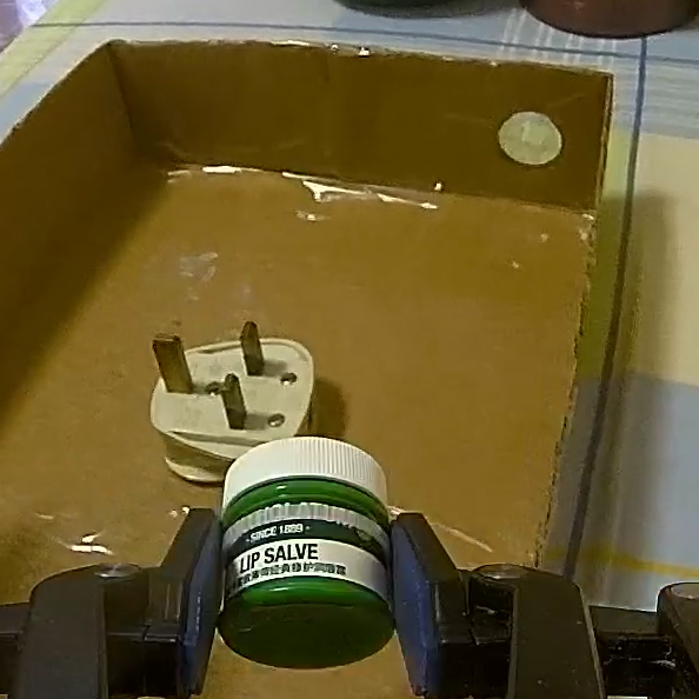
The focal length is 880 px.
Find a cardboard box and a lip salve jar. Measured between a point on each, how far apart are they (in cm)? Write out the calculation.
Cardboard box: at (367, 98), depth: about 33.6 cm
Lip salve jar: at (305, 545), depth: about 12.4 cm
Gap across the image: about 12.2 cm
Depth gap = 33.6 - 12.4 = 21.2 cm
Distance = sqrt(gap across the image^2 + depth gap^2) = sqrt(12.2^2 + 21.2^2) = 24.5 cm
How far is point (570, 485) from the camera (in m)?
0.248
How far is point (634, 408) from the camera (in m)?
0.263
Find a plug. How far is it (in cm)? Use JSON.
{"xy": [232, 410], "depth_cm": 25.0}
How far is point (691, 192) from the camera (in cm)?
33.1
